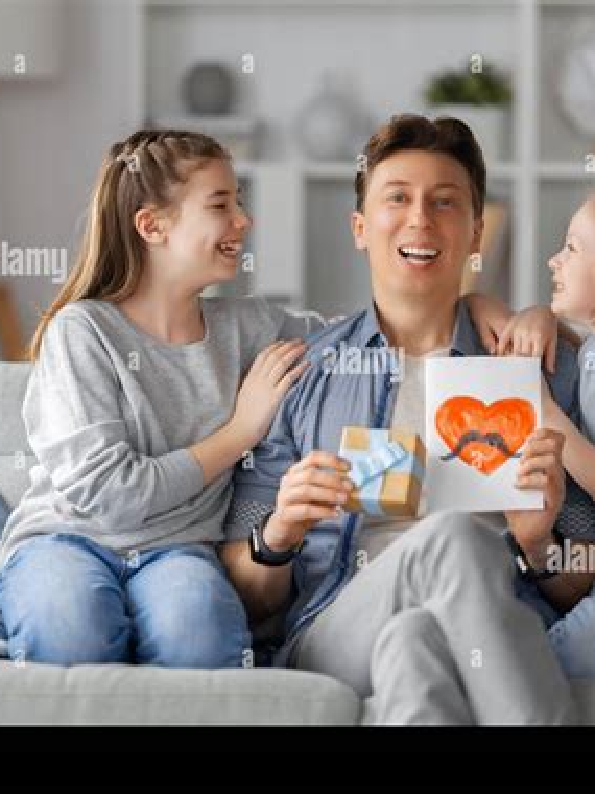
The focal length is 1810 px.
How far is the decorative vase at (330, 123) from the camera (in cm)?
570.7
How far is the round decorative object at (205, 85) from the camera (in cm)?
568.4
